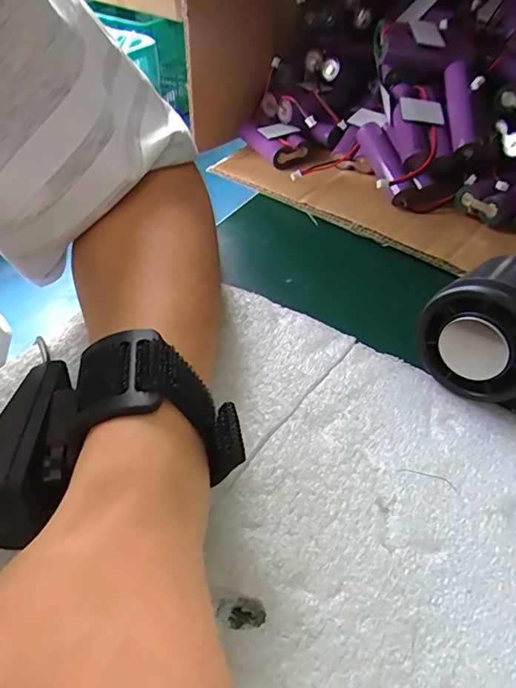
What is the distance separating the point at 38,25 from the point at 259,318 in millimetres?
157

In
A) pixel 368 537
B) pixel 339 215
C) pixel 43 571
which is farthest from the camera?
pixel 339 215

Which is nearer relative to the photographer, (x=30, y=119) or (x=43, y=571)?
(x=43, y=571)

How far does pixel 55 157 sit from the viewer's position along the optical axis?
0.666ft

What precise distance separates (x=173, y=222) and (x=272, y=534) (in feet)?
0.487

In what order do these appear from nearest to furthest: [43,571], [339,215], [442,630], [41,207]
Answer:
[43,571], [442,630], [41,207], [339,215]

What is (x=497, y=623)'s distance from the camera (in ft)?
0.530

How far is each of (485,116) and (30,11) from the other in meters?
0.298

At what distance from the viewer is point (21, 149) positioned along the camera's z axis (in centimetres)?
19.6

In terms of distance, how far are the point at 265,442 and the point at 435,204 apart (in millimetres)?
232

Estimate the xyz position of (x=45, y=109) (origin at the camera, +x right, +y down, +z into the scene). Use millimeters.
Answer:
(-85, -94, 193)

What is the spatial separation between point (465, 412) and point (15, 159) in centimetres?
22.3

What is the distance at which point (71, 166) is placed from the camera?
0.678 ft

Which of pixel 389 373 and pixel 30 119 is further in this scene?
pixel 389 373

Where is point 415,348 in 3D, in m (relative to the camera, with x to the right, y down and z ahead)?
(0.077, 0.002, 0.235)

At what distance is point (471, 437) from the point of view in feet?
0.697

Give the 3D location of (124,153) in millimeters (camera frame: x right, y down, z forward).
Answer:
(-62, -89, 225)

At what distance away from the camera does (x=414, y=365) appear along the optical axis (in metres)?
0.242

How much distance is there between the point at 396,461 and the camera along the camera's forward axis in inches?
8.04

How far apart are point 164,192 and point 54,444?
5.33 inches

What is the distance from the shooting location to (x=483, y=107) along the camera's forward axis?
33.7 centimetres

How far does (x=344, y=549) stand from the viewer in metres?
0.180

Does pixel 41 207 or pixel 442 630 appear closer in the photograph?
pixel 442 630
